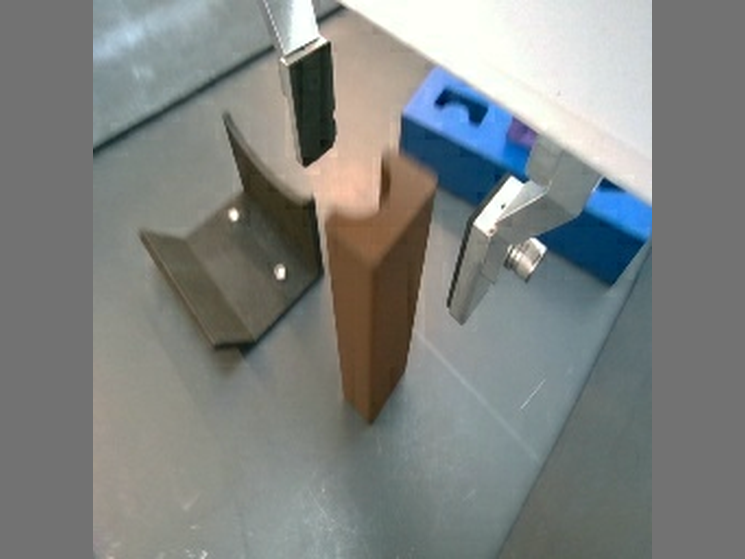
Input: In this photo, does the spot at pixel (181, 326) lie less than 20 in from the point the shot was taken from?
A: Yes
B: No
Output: A: Yes
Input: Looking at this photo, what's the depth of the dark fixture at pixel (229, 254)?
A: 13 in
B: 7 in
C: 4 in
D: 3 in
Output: A: 13 in
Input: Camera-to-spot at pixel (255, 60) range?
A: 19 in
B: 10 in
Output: A: 19 in
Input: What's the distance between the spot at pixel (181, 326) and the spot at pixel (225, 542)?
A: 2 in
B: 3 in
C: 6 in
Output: C: 6 in
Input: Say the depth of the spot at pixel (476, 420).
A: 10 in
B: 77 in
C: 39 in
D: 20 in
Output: A: 10 in
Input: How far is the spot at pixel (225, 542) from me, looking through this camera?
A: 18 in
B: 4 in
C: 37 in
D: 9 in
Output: D: 9 in
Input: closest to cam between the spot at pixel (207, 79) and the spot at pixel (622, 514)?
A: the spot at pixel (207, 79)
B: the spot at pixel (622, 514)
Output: B: the spot at pixel (622, 514)
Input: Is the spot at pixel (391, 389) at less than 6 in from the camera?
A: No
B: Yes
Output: A: No
